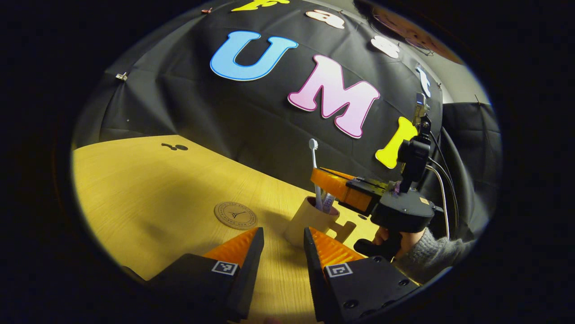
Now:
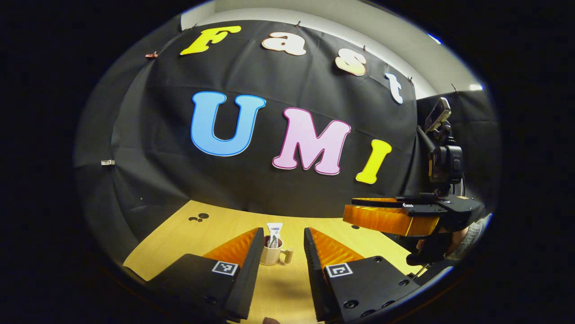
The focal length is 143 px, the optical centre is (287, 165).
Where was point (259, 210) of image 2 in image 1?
[251, 162]
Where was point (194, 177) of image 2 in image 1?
[193, 104]
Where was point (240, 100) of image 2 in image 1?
[273, 39]
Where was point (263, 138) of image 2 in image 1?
[285, 74]
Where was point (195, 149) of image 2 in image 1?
[208, 72]
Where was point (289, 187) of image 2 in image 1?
[298, 138]
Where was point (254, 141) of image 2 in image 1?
[275, 72]
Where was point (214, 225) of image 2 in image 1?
[187, 157]
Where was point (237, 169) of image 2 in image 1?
[244, 101]
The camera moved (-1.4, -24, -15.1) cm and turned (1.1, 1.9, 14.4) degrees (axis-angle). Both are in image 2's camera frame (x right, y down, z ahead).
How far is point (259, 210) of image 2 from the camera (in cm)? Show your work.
Match in image 1: (251, 162)
Lens distortion: too large to triangulate
Estimated depth ≈ 74.4 cm
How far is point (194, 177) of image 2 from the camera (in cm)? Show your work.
Match in image 1: (193, 104)
Lens distortion: too large to triangulate
Estimated depth ≈ 60.3 cm
